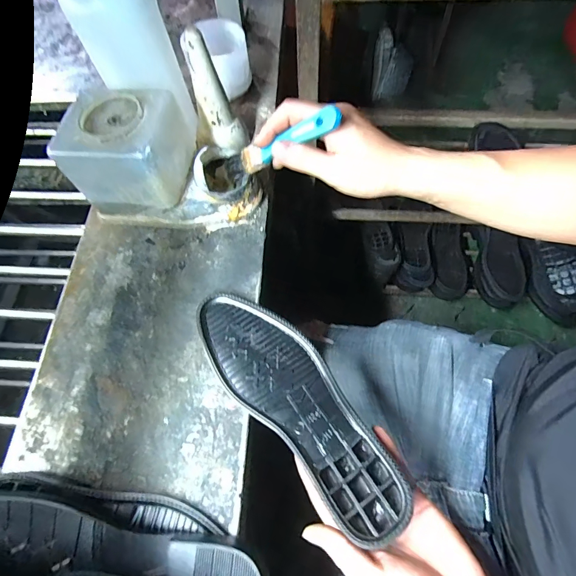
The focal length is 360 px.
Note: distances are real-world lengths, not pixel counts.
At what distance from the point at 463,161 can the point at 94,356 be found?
1.402 feet

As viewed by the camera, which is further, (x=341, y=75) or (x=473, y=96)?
(x=473, y=96)

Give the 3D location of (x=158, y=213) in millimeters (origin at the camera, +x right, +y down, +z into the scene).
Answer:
(-155, -90, 431)

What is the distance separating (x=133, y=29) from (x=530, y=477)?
22.26 inches

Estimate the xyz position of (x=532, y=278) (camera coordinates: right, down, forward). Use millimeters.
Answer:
(650, -25, 951)

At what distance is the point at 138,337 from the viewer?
39.1 centimetres

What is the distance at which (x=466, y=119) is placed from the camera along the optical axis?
2.726 ft

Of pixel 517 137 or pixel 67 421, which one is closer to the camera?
pixel 67 421

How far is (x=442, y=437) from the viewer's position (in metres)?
0.44

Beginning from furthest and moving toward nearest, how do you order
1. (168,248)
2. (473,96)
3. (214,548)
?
(473,96), (168,248), (214,548)

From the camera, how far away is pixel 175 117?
399 millimetres

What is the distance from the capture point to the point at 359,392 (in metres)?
0.53

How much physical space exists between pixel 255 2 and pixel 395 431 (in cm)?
75.9

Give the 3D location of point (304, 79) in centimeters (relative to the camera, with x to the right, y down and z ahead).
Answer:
(2.0, -26.1, 44.8)

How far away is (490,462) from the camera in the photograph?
0.37 meters

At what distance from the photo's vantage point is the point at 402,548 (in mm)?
301

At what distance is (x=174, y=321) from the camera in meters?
0.40

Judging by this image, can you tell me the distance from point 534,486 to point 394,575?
13.9 centimetres

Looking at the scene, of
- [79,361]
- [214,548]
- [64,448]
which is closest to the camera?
[214,548]

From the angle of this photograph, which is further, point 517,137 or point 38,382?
point 517,137

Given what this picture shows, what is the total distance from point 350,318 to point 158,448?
0.91m

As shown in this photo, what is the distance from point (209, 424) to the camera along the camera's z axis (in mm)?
349

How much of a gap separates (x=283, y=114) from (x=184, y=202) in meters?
0.16
